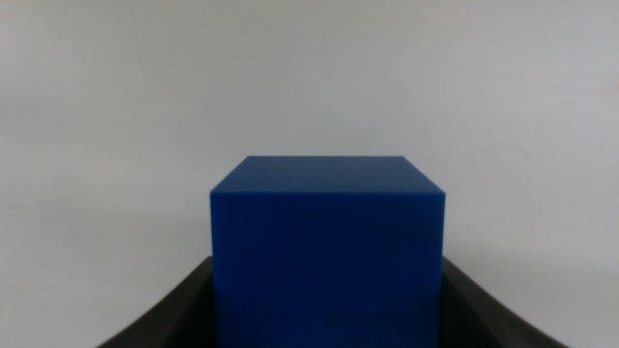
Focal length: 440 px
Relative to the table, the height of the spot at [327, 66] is 0.0 centimeters.
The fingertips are 17.9 centimeters off the table.
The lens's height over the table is 29.7 centimeters.
